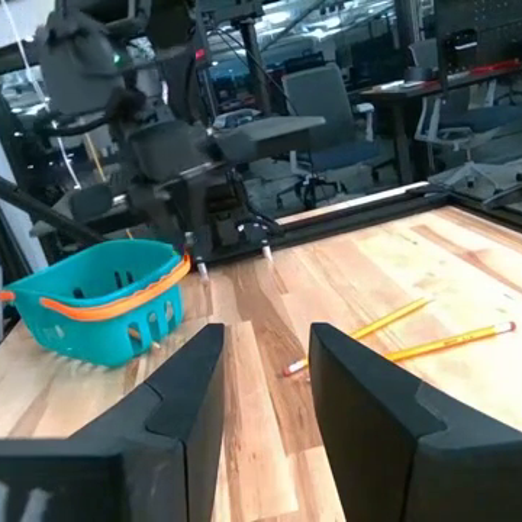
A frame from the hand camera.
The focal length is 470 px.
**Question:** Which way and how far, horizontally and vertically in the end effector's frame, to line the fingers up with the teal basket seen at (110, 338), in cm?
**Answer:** left 13.2, down 19.3

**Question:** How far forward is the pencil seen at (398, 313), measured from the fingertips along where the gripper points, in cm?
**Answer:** 33.6

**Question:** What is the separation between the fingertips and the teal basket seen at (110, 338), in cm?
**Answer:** 41.0

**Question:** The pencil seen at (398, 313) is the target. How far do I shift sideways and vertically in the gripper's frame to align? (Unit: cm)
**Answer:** right 16.5, down 16.3

